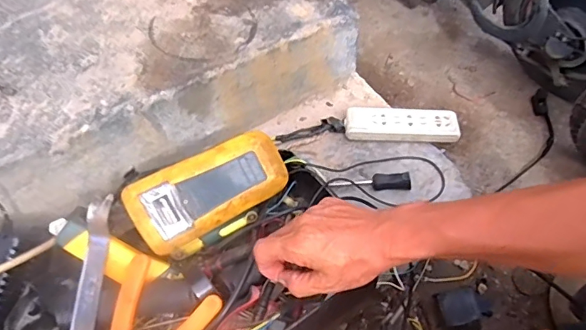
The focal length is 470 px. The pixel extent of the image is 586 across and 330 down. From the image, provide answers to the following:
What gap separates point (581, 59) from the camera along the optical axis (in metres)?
0.946

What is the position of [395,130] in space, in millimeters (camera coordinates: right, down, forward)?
(163, -54, 715)

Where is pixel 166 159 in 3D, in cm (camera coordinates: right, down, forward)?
(-17.4, -0.7, 70.9)

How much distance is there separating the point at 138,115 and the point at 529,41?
86.9 centimetres

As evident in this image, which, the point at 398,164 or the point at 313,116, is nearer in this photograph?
the point at 398,164

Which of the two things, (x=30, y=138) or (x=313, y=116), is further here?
(x=313, y=116)

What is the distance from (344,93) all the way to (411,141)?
15.6 centimetres

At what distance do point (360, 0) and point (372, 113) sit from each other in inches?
29.86

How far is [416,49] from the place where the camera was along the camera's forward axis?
4.018 ft

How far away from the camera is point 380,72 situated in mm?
1192

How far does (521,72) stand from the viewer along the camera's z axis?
3.843 feet

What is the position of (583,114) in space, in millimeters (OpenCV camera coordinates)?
(558, -98, 817)

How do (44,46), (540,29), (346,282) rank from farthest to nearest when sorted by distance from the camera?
(540,29) → (44,46) → (346,282)

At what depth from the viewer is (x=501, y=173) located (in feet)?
3.211

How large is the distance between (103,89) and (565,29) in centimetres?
89.0

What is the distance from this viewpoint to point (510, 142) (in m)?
1.024

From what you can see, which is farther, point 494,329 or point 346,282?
point 494,329

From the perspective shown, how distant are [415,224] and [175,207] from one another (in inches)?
10.79

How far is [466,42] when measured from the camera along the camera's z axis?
1.248 meters

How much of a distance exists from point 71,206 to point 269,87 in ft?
1.019

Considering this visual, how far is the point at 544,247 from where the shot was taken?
35.4 cm

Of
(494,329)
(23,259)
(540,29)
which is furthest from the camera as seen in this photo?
(540,29)

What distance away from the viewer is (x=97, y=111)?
0.624 meters
